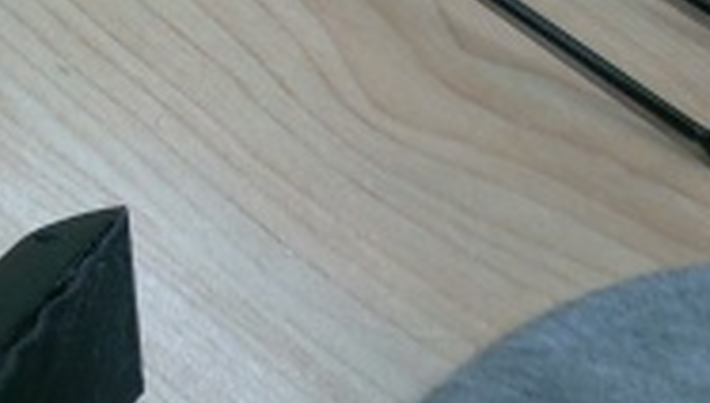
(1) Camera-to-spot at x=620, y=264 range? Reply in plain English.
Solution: That's 15.0 centimeters.
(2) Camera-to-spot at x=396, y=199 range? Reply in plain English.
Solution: That's 15.4 centimeters.
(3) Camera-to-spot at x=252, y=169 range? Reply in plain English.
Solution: That's 15.5 centimeters.
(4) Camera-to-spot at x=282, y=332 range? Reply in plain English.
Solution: That's 13.9 centimeters.
